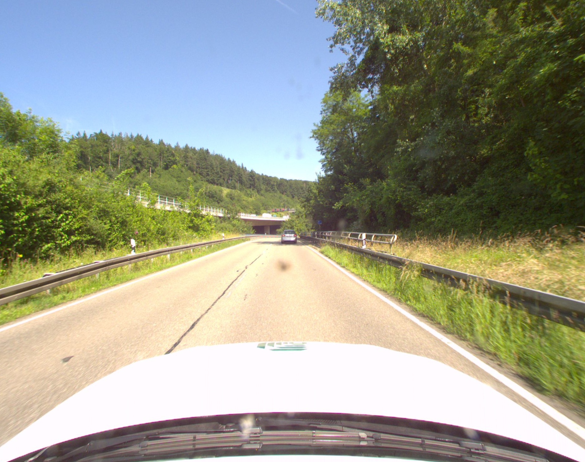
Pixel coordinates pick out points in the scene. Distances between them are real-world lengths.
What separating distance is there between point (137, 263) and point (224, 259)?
202 inches

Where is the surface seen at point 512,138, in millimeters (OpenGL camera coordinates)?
(9604, 4006, -13887)

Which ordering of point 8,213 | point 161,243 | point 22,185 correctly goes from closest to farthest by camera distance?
1. point 8,213
2. point 22,185
3. point 161,243

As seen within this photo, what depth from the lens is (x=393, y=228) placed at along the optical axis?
20.3 metres

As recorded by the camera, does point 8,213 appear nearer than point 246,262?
Yes

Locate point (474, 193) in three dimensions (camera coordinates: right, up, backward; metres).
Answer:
(8.59, 1.79, -15.00)

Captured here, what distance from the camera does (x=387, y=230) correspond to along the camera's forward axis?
21.0m

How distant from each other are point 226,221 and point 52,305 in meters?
51.3

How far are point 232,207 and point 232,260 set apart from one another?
4480 cm

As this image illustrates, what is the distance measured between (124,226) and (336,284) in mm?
11500

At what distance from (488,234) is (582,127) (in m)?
5.88

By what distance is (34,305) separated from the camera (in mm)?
5915

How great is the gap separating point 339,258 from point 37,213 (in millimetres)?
11353

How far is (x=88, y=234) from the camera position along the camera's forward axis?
12249 millimetres

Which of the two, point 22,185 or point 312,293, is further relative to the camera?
point 22,185

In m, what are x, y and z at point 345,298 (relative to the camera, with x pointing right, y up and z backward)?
(1.13, -1.46, -6.79)

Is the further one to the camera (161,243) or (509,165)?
(161,243)

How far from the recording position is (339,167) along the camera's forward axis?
34104 millimetres

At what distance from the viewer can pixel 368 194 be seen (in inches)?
856

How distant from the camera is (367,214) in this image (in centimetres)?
2267

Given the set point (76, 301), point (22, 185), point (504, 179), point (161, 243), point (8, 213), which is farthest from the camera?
point (161, 243)

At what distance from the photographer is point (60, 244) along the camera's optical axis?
10.5 metres

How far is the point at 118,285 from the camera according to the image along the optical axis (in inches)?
345
